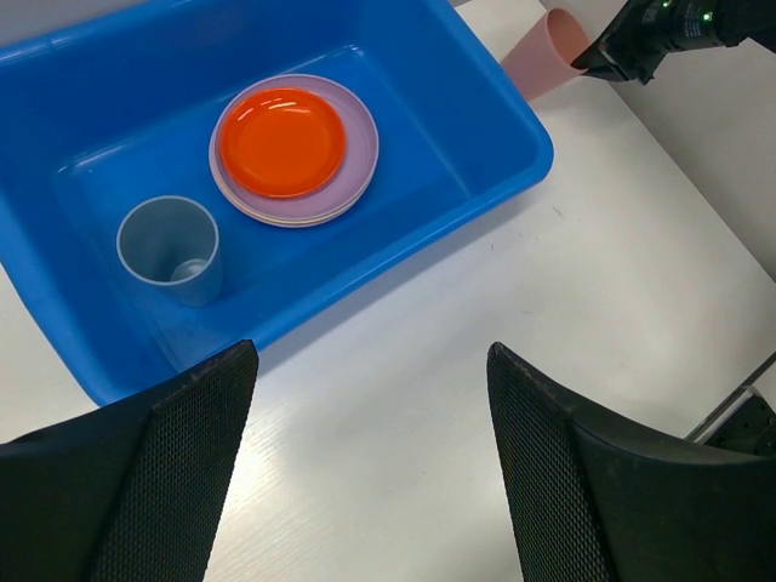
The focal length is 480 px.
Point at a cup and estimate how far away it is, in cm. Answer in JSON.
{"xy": [537, 66], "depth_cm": 62.2}
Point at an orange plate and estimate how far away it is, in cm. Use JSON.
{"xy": [284, 140], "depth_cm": 59.0}
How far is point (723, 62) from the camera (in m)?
0.634
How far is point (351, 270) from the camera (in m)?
0.440
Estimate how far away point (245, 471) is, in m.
0.504
